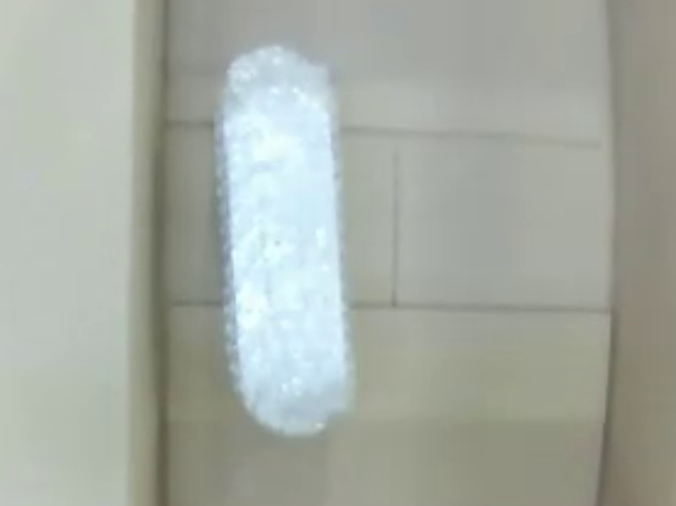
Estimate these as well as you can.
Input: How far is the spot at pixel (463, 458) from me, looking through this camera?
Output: The z-distance from the camera to the spot at pixel (463, 458) is 47.0 cm.
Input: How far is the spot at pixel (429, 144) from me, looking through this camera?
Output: The z-distance from the camera to the spot at pixel (429, 144) is 46.8 cm.
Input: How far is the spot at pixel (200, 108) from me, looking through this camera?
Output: The z-distance from the camera to the spot at pixel (200, 108) is 45.6 cm.
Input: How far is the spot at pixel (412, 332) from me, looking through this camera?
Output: The z-distance from the camera to the spot at pixel (412, 332) is 46.7 cm.
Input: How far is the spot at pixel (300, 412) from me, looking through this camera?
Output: The z-distance from the camera to the spot at pixel (300, 412) is 38.1 cm.
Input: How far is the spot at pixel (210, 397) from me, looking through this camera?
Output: The z-distance from the camera to the spot at pixel (210, 397) is 46.0 cm.
